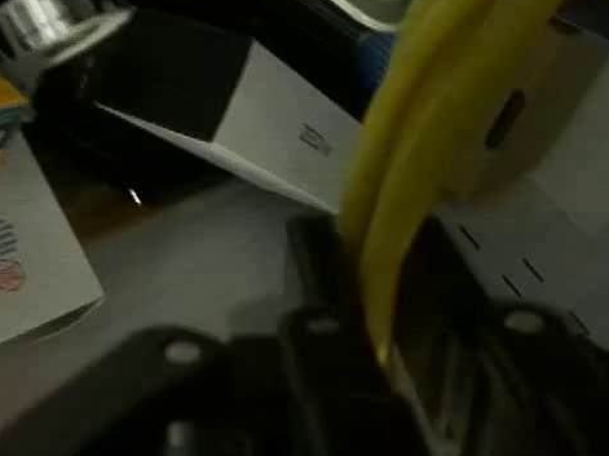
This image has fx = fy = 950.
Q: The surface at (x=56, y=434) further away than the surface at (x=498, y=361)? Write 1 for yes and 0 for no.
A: 0
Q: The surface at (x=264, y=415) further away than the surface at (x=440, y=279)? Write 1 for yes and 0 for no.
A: 0
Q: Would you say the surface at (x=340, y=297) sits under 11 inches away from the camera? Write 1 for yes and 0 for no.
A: 1
